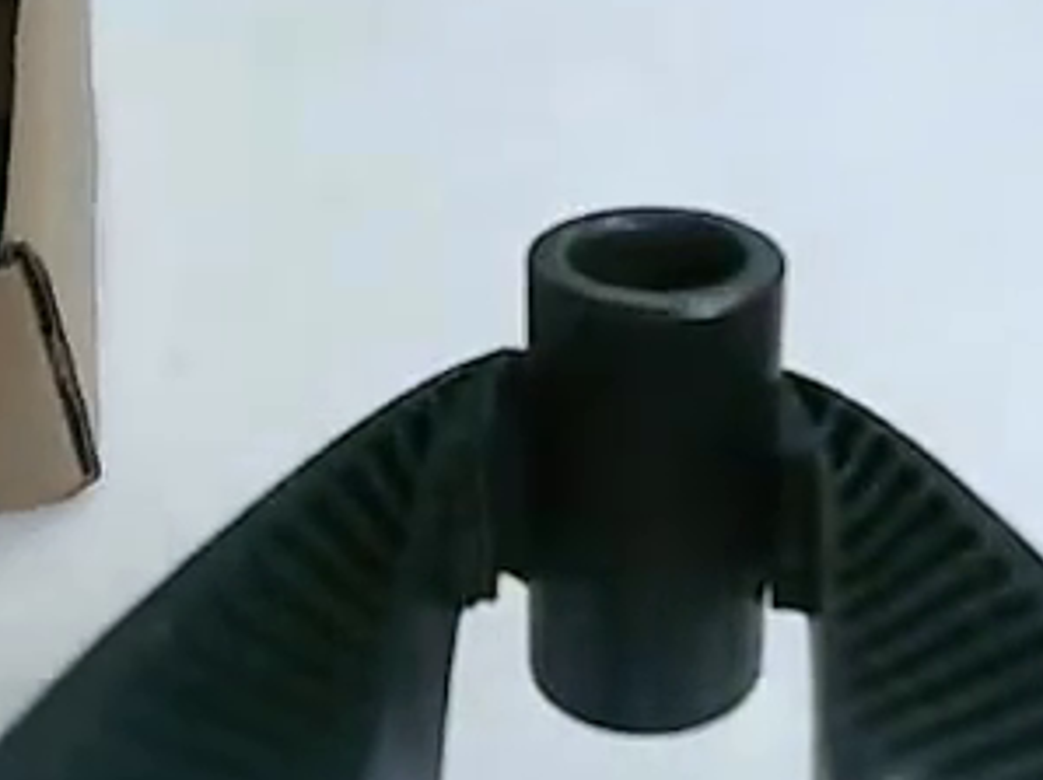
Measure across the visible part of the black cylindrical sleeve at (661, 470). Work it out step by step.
True size ≈ 1.9 cm
Edges: (526, 464), (771, 475)
Size in the image = √((771 - 526)² + (475 - 464)²) = 245 px
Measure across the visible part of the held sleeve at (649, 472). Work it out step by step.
True size ≈ 2.1 cm
Edges: (530, 472), (792, 472)
Size in the image = 792 - 530 = 262 px
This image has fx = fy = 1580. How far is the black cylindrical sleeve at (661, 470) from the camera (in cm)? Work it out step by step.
Depth = focal length × true size / size in the image = 1580 × 1.9 / 245 = 12.3 cm
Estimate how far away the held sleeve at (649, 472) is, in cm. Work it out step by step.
Depth = focal length × true size / size in the image = 1580 × 2.1 / 262 = 12.7 cm
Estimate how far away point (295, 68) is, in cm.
32.5
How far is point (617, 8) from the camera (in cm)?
34.5
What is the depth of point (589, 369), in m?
0.120
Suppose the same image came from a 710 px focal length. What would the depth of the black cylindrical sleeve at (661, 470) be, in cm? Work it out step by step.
Depth = focal length × true size / size in the image = 710 × 1.9 / 245 = 5.5 cm
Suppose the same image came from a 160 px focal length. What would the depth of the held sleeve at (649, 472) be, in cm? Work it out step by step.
Depth = focal length × true size / size in the image = 160 × 2.1 / 262 = 1.3 cm
